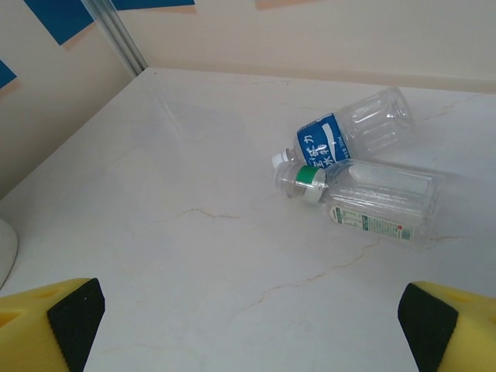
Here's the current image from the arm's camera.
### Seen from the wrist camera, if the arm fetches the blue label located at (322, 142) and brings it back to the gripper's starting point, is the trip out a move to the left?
no

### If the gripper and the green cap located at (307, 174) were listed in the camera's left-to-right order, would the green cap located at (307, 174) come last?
yes

